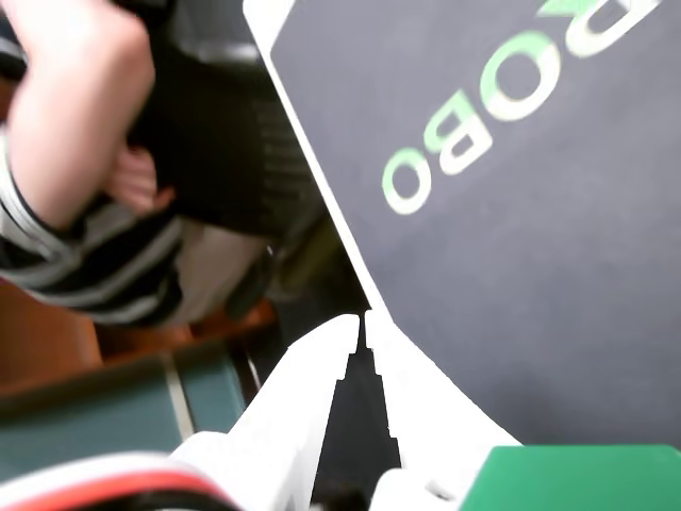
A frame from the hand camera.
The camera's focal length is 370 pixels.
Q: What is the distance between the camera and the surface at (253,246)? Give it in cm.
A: Looks like 59.6 cm.
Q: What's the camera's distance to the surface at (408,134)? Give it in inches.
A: That's 9.3 in.
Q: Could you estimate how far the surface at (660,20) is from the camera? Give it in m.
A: About 0.142 m.
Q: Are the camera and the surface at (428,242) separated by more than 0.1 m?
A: yes
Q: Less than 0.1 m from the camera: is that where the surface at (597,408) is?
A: no
